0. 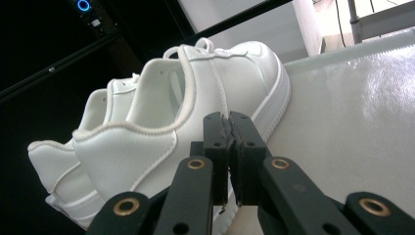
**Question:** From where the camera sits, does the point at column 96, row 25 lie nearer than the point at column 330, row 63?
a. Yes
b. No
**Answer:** b.

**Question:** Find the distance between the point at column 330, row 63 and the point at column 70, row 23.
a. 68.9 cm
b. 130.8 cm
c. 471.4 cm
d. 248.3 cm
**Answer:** b.

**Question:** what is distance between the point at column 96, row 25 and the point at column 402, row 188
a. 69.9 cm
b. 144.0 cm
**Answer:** b.

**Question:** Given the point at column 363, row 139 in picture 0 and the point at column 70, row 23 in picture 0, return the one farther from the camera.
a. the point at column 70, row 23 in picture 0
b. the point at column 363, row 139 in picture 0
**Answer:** a.

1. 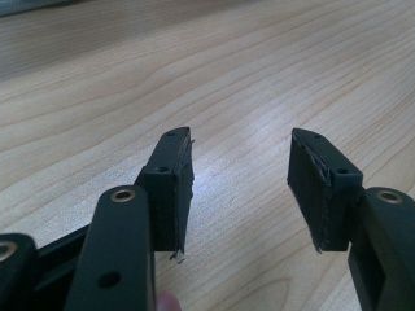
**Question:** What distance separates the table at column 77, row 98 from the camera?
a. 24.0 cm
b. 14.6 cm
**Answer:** b.

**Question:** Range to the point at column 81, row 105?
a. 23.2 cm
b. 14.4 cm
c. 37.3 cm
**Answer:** b.

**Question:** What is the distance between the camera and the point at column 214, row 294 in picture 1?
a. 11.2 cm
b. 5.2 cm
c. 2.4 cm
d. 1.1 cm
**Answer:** a.

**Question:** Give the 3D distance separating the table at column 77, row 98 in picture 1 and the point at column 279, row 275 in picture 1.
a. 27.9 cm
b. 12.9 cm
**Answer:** b.

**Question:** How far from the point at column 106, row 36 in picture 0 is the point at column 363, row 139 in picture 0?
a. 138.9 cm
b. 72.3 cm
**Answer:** a.

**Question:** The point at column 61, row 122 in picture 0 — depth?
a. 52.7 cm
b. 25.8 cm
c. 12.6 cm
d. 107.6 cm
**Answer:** d.

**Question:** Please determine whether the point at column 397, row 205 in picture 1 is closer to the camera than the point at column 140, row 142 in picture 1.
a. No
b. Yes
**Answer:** b.

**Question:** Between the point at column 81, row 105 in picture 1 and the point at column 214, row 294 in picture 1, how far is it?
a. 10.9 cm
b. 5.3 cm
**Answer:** a.

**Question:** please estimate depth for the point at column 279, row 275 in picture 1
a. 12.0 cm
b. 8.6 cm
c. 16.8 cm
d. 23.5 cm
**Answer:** a.

